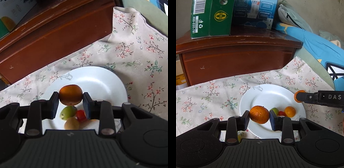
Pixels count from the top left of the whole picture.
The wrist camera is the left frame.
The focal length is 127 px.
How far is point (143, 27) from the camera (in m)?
0.226
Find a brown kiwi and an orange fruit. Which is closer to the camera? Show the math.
Brown kiwi: at (71, 123), depth ≈ 21.2 cm
Orange fruit: at (70, 94), depth ≈ 14.0 cm
Depths: 14.0 < 21.2
Closer to the camera: orange fruit
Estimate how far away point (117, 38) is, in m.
0.338
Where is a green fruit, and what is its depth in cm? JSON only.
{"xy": [67, 112], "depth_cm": 23.3}
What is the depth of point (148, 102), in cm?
19.4
